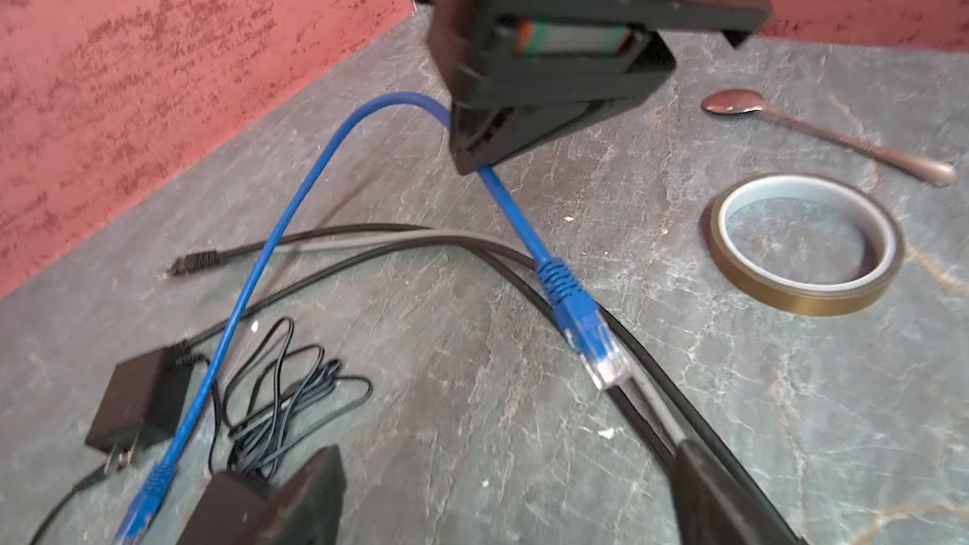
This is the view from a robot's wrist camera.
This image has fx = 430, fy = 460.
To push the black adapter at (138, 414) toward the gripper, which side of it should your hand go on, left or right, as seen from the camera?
Left

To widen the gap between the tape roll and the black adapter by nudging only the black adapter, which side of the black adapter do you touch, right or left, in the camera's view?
Right

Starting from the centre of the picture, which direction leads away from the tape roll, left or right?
Left

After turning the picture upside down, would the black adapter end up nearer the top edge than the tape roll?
Yes

